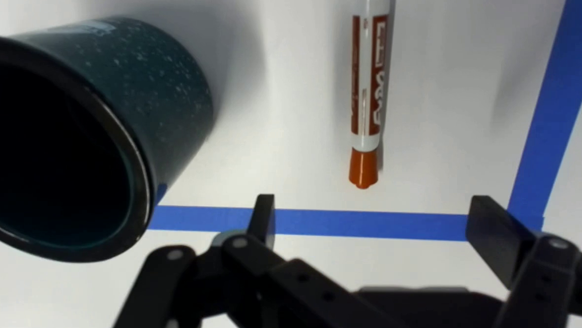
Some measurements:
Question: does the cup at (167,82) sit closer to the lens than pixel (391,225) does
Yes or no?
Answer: yes

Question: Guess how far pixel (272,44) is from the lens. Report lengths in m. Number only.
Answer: 0.204

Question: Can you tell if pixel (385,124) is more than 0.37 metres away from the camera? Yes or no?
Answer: no

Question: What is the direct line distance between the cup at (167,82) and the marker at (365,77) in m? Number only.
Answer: 0.102

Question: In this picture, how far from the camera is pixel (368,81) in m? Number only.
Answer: 0.196

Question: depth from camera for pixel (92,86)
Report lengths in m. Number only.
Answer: 0.133

